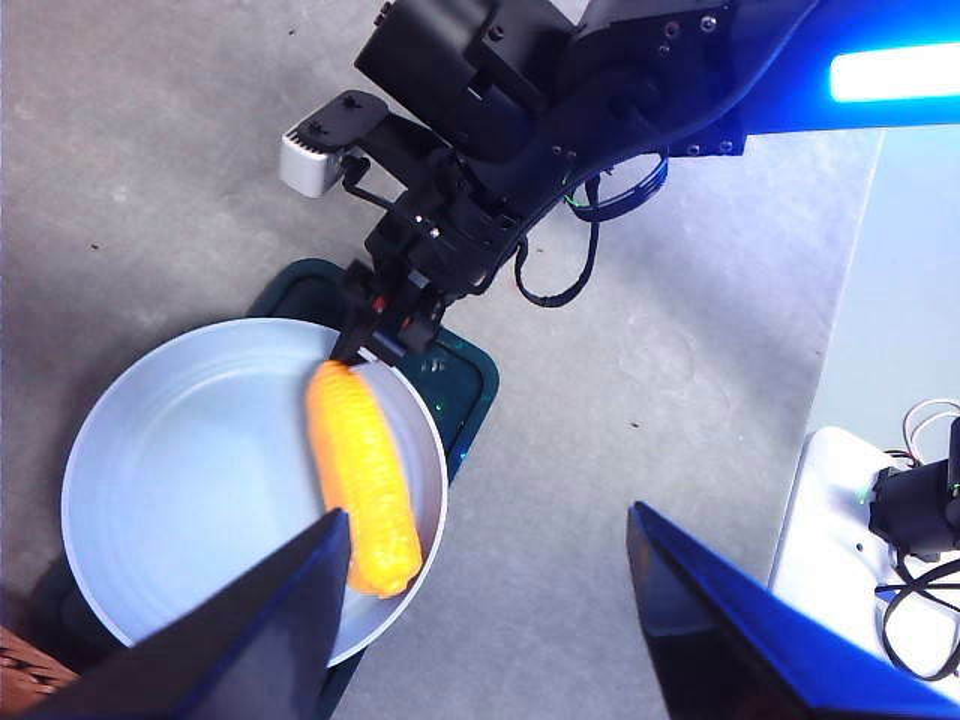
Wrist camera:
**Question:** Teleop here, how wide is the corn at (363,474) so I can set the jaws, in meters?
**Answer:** ~0.048 m

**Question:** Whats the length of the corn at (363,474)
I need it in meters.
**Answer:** ~0.144 m

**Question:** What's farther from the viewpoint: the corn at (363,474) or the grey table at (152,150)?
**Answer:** the grey table

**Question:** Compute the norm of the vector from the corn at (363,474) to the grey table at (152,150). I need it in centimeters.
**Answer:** ~27.9 cm

